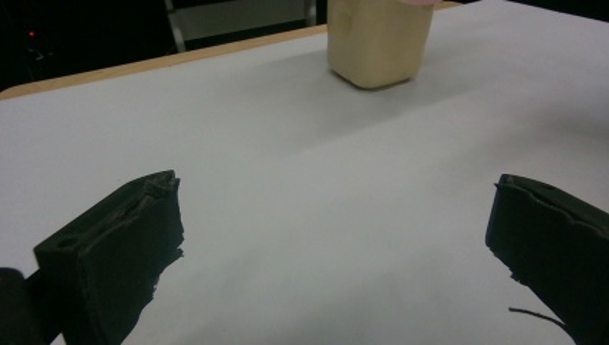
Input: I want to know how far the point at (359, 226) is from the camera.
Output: 191 millimeters.
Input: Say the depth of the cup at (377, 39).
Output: 281 millimeters.
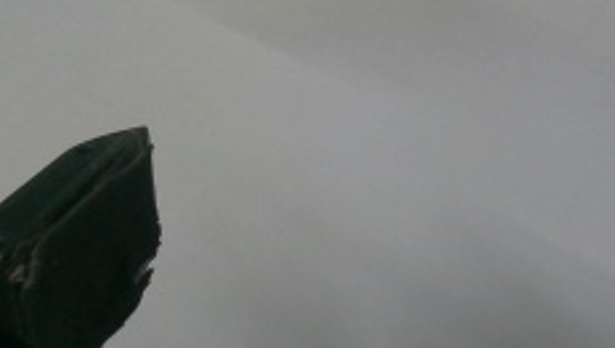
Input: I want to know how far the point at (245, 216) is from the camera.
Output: 207 millimeters.
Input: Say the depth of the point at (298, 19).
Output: 271 millimeters.
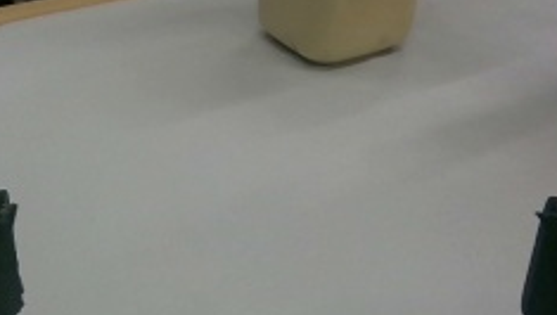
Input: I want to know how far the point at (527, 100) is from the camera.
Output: 309 millimeters.
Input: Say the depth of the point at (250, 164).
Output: 249 millimeters.
